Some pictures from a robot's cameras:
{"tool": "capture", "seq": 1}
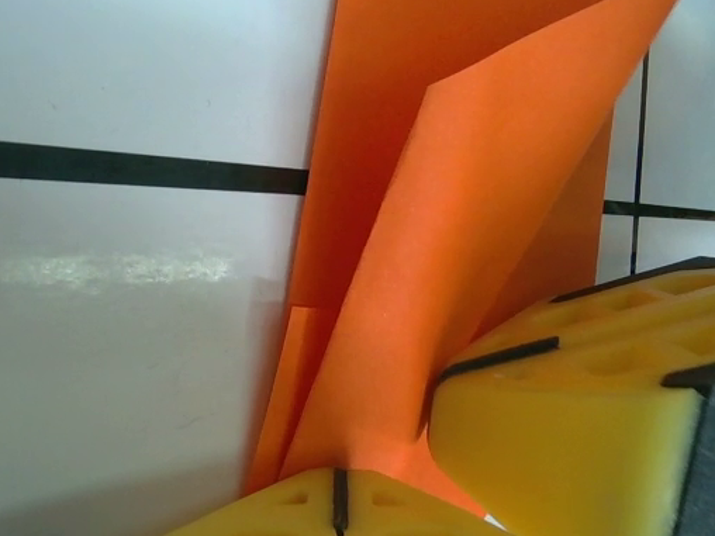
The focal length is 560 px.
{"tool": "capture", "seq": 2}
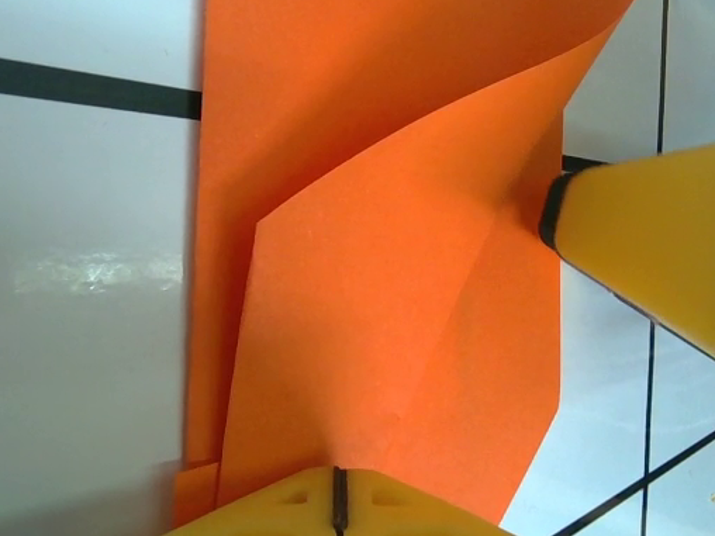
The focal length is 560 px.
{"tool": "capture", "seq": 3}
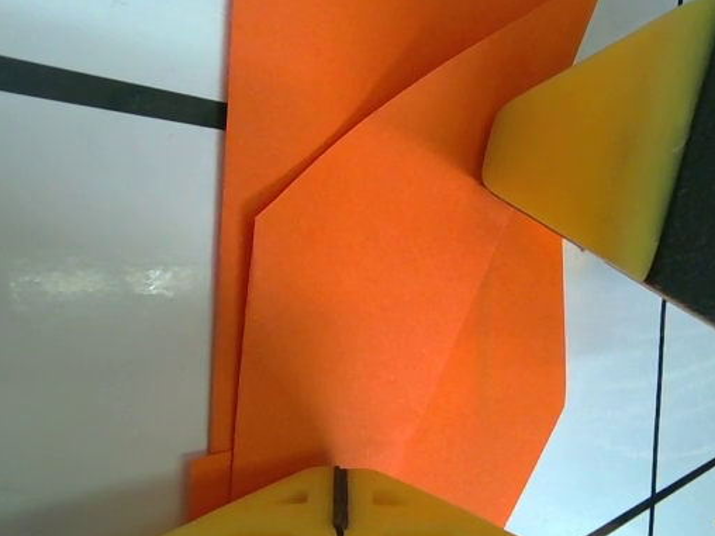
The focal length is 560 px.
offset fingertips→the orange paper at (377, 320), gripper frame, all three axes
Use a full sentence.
The gripper-frame move from the fingertips to the orange paper at (377, 320) is 0 inches to the right, 1 inch up and 1 inch forward.
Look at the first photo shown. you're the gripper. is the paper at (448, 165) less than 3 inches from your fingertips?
yes
